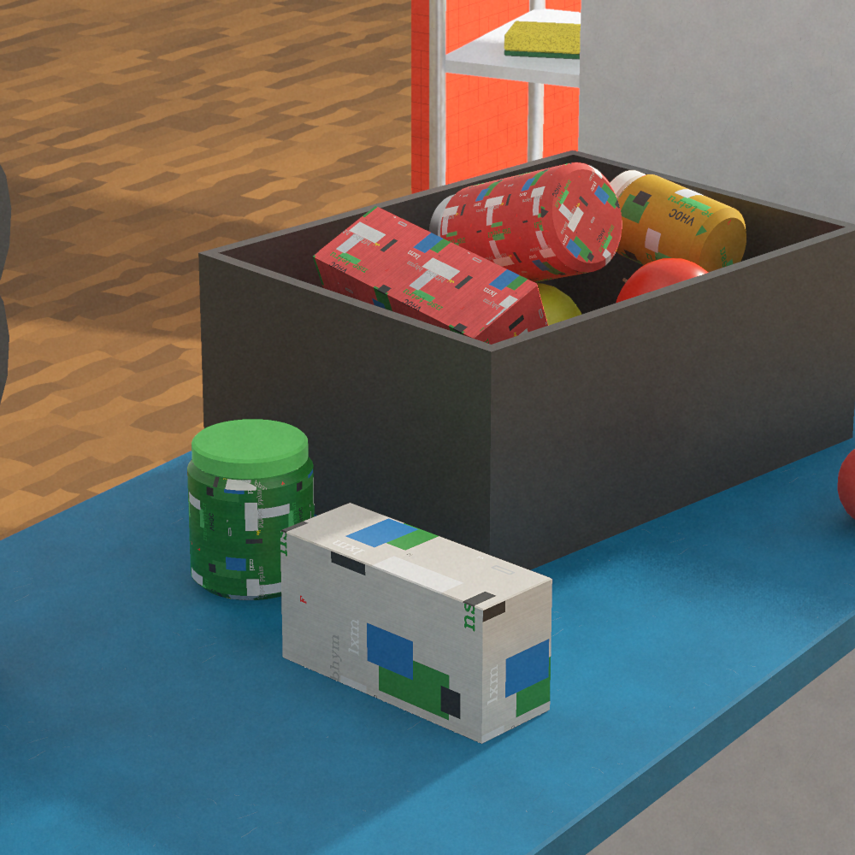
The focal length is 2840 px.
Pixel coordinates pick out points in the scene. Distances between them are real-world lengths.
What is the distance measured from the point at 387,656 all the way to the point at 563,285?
0.665 m

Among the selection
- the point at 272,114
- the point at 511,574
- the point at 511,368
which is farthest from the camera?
the point at 272,114

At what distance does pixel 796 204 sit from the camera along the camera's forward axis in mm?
2453

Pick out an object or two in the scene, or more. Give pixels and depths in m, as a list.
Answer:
- box (417,621): 1.729 m

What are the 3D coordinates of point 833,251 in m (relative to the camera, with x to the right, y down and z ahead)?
(0.302, -0.131, 2.113)

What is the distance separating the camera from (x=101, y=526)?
2.032 meters

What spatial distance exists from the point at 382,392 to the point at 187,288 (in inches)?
100.54

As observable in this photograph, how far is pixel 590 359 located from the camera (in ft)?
6.386

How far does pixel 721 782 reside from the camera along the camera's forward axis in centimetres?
268.8

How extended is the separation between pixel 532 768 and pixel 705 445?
0.442m

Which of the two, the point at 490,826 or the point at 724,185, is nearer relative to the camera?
the point at 490,826

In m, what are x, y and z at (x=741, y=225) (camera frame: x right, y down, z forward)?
(0.239, -0.154, 2.162)

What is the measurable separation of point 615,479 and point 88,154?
3.345m

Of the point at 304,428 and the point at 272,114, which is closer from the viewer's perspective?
the point at 304,428

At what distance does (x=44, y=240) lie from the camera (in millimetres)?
4721

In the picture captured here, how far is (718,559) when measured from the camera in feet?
6.486

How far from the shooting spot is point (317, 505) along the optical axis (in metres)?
2.047

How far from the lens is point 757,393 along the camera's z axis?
209.2 cm
